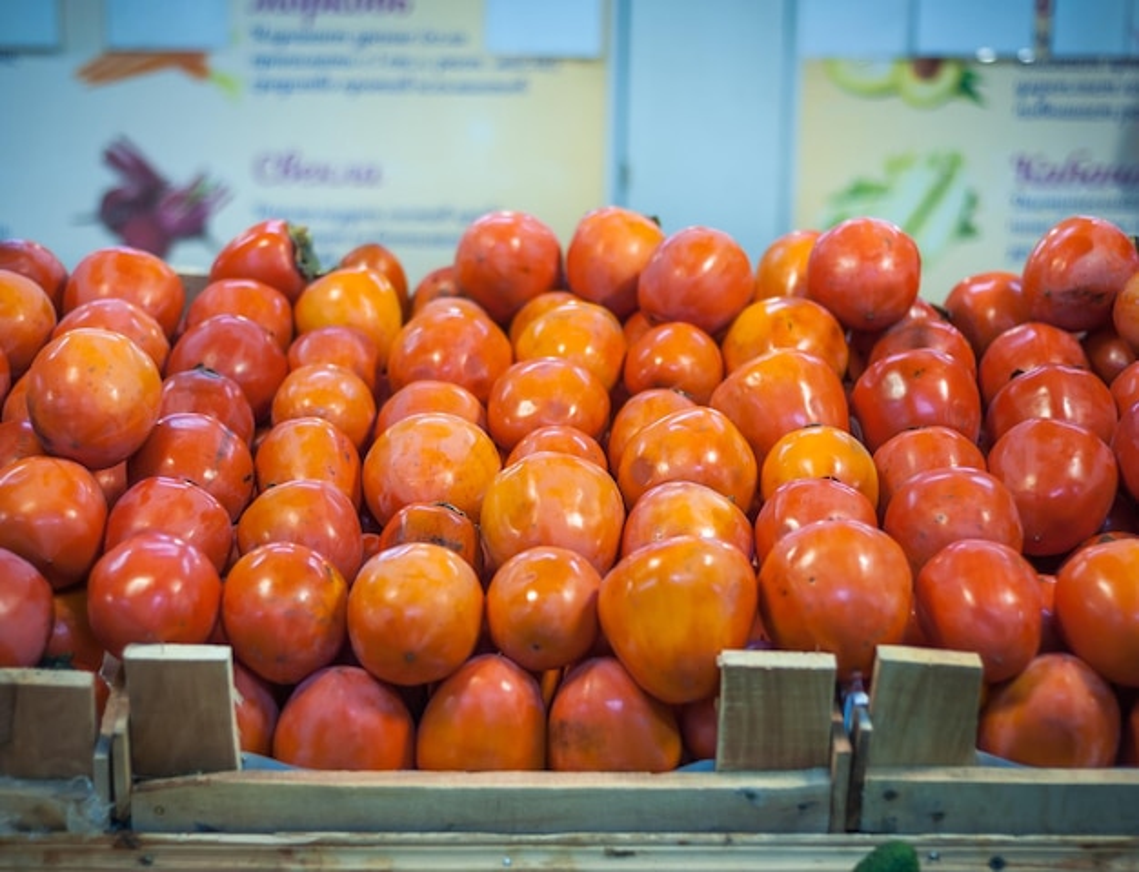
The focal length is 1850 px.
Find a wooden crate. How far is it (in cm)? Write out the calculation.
Position in the image: (719, 800)
Opposite edges: (130, 767), (845, 767)
Apparent size = 845 - 130 = 715 px
Real size ≈ 38.9 cm
Depth = focal length * real size / apparent size = 1850 * 38.9 / 715 = 100.7 cm
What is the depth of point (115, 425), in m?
1.159
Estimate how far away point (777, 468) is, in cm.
120.4
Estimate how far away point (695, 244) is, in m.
1.400
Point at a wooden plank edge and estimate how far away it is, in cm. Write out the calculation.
Position in the image: (486, 801)
Opposite edges: (131, 801), (830, 801)
Apparent size = 830 - 131 = 699 px
Real size ≈ 38.1 cm
Depth = focal length * real size / apparent size = 1850 * 38.1 / 699 = 100.8 cm
